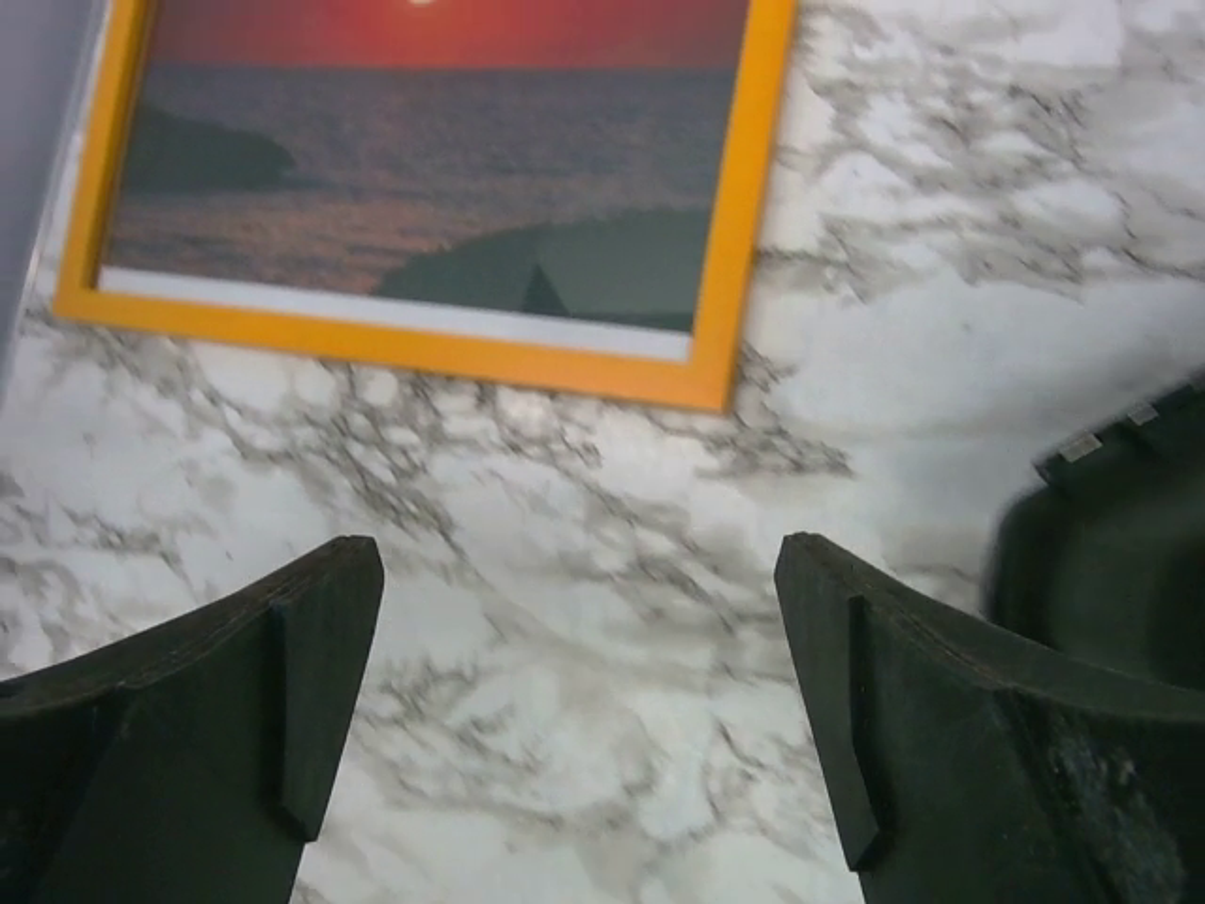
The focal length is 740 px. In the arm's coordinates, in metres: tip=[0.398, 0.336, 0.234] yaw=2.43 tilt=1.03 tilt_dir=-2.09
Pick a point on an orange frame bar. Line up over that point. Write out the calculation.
Orange frame bar: pixel (701, 381)
Spot straight below the gripper: (730, 551)
Gap right in the picture ≈ -0.008 m
Gap up in the picture ≈ 0.079 m
Picture right, in the arm's axes = (cos(yaw), sin(yaw)) = (cos(2.43), sin(2.43)) = (-0.757, 0.653)
Picture up, in the arm's axes = (-sin(yaw), cos(yaw)) = (-0.653, -0.757)
Move = gap right * picture right + gap up * picture up = -0.008 * (-0.757, 0.653) + 0.079 * (-0.653, -0.757) = (-0.046, -0.065) m
Goal = tip + move = (0.398, 0.336) + (-0.046, -0.065) = (0.352, 0.271) m
Distance to move = sqrt((-0.046)^2 + (-0.065)^2) = 0.080 m
Lined up before the move (within 0.02 m)? 0.080 >= 0.02, so no
